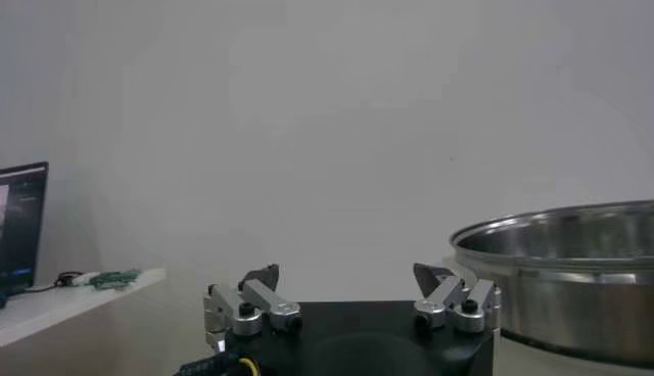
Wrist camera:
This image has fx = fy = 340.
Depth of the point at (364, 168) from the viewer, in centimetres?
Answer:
67.6 centimetres
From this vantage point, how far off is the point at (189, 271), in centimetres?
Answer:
72.8 centimetres
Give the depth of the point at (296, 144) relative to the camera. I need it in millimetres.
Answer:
693 millimetres
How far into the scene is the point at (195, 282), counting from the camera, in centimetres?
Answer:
72.7 centimetres
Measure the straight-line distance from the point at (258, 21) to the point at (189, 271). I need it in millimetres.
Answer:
552 millimetres
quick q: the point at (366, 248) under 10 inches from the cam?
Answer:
No
